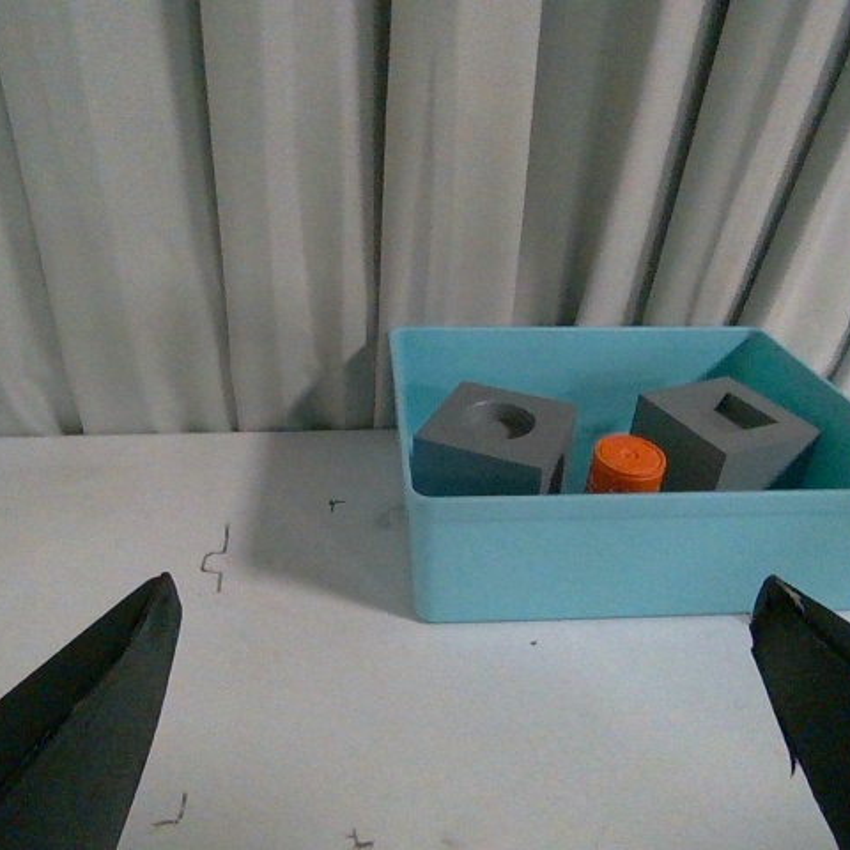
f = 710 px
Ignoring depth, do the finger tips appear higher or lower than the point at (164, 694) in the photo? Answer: higher
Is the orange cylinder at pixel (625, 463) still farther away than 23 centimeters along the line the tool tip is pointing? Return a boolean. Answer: true
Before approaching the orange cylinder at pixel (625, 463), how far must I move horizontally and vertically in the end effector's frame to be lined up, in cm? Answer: 14.3 centimeters to the right, 17.0 centimeters down
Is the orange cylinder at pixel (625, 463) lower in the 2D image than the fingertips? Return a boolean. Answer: false
